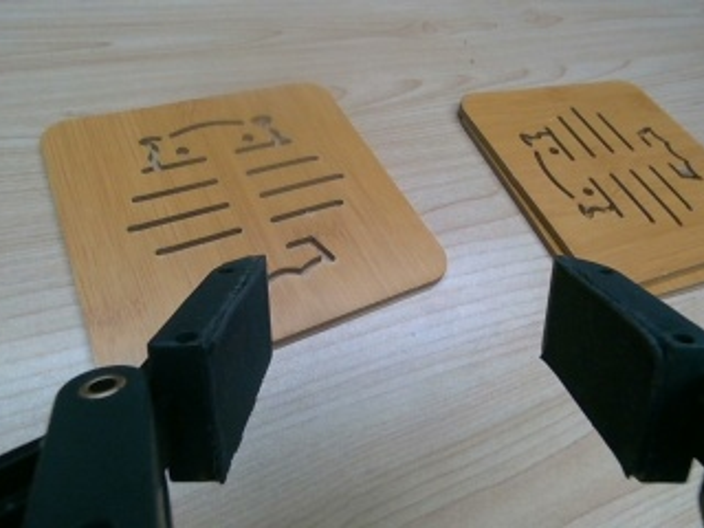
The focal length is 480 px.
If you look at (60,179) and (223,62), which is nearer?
(60,179)

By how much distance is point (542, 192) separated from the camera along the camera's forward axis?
237mm

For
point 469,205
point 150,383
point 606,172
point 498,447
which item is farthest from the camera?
point 606,172

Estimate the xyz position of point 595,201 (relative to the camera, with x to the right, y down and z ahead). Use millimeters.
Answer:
(124, -32, 239)

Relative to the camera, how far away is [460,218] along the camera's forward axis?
226 millimetres

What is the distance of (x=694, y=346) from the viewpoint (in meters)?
0.065

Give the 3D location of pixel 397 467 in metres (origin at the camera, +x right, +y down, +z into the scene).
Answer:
(0.015, 0.066, 0.155)

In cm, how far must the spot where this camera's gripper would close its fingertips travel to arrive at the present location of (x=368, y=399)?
6.8

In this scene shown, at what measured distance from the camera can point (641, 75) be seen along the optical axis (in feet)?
1.113

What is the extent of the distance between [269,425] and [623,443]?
111 mm

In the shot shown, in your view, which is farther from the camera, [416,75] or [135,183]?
[416,75]

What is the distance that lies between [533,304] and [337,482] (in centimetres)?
11.1

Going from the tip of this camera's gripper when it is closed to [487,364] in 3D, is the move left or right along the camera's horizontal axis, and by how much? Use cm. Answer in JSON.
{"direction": "right", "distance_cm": 4.0}

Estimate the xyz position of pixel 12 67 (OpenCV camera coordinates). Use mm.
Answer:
(-168, -98, 238)

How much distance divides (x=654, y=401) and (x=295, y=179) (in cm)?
17.7

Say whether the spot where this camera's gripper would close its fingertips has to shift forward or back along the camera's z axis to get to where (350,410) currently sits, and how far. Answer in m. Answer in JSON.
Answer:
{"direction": "forward", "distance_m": 0.051}

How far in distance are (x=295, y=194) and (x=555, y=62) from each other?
231 millimetres

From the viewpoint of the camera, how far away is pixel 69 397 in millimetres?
64

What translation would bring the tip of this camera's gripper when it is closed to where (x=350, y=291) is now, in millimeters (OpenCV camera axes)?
(-12, 3, 76)

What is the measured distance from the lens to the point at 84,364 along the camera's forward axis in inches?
6.27

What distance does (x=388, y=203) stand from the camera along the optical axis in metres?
0.221

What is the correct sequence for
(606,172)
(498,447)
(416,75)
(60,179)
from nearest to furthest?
1. (498,447)
2. (60,179)
3. (606,172)
4. (416,75)

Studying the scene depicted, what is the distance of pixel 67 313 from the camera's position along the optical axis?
16.8 centimetres

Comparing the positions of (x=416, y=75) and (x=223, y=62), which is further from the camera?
(x=416, y=75)

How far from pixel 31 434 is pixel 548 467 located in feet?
0.547

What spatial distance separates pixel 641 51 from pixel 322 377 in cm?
36.6

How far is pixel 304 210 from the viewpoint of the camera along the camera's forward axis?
21.0cm
